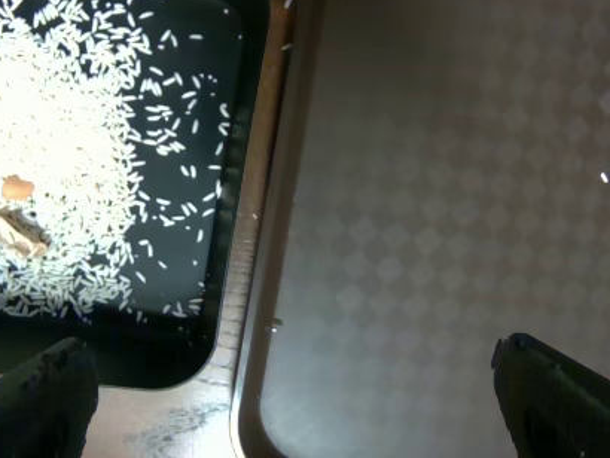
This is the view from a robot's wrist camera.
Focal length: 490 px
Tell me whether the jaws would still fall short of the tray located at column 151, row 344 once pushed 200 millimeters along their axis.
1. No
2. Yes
1.

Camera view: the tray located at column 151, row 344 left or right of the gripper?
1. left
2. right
1.

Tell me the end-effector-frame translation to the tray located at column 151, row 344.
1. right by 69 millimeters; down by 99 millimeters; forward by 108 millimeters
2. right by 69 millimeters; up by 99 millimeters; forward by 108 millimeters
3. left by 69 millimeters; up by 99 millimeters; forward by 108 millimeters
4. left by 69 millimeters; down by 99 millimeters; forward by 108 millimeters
4.

